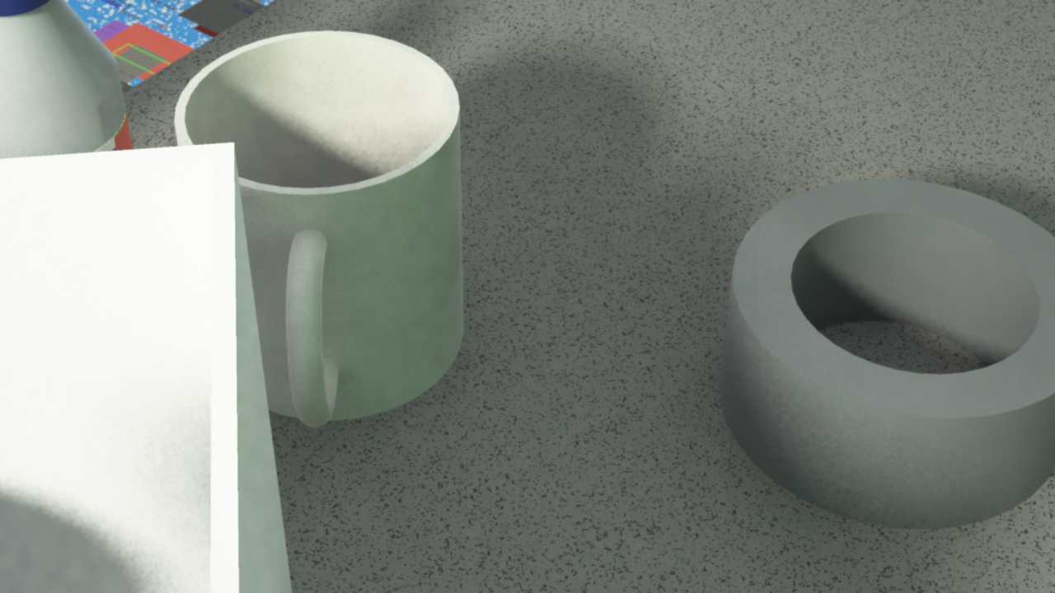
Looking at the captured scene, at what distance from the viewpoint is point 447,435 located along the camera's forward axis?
0.53m

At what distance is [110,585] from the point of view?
0.44 meters

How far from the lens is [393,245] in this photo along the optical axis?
0.50 m

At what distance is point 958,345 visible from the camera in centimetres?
56.8

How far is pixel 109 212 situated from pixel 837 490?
0.803 feet

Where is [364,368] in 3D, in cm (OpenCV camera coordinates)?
(-5.1, 2.3, 52.5)

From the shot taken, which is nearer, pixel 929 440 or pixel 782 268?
pixel 929 440

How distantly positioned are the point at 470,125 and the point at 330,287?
0.18 metres

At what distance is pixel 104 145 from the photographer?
1.652 feet

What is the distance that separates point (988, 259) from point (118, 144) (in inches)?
10.94

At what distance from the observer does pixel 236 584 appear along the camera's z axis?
27.0cm

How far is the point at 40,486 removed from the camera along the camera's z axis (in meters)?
0.41

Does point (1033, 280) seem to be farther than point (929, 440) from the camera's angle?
Yes

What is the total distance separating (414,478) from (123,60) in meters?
1.48

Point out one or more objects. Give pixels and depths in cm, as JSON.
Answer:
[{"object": "mug", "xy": [345, 231], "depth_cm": 48.8}]

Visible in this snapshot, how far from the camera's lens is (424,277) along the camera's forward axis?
517 millimetres

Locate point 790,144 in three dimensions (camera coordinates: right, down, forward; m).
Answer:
(0.103, -0.059, 0.653)

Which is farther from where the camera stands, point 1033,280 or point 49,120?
point 1033,280
